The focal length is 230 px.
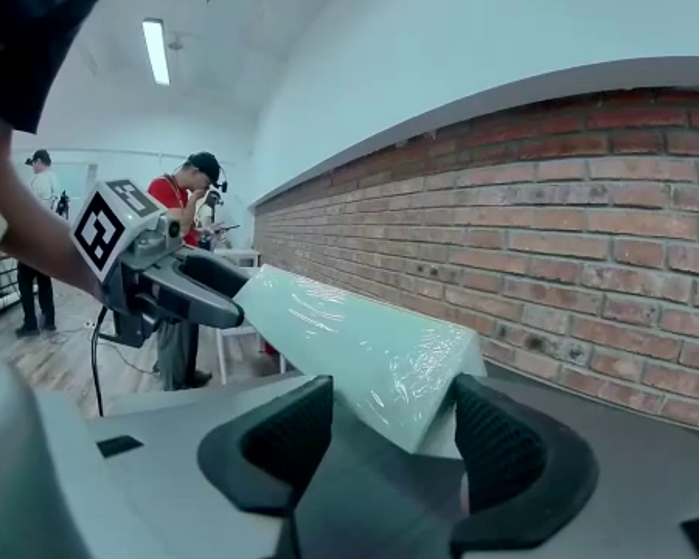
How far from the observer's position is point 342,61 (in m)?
0.930

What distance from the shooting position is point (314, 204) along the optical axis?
1523mm

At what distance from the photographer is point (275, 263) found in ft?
7.727

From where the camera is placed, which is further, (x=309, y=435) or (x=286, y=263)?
(x=286, y=263)

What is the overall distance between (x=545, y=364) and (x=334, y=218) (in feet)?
3.739

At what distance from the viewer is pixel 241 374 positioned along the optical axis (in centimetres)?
178.7

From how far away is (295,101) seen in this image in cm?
154.3

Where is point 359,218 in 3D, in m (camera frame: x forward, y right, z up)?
(1.066, 0.042, 0.282)

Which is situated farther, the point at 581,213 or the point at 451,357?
the point at 581,213

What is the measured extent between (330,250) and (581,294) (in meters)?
1.156

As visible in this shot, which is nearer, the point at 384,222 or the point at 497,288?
the point at 497,288

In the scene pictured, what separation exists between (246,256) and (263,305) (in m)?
3.203

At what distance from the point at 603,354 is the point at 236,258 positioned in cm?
342.8

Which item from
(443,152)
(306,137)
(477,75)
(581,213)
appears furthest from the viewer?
(306,137)

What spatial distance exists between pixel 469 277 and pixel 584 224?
32.2cm

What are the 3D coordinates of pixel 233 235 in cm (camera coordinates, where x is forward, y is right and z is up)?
(352.6, -179.0, 65.1)

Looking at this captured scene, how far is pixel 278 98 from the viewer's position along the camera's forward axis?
207.1 centimetres

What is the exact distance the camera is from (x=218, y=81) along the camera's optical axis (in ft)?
8.395

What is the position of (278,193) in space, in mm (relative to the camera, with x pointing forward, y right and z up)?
(2148, -681, 796)

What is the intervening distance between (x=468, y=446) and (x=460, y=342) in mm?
42

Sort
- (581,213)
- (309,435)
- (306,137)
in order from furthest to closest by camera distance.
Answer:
(306,137)
(581,213)
(309,435)

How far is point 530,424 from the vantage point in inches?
1.83

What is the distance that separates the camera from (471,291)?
0.593 metres
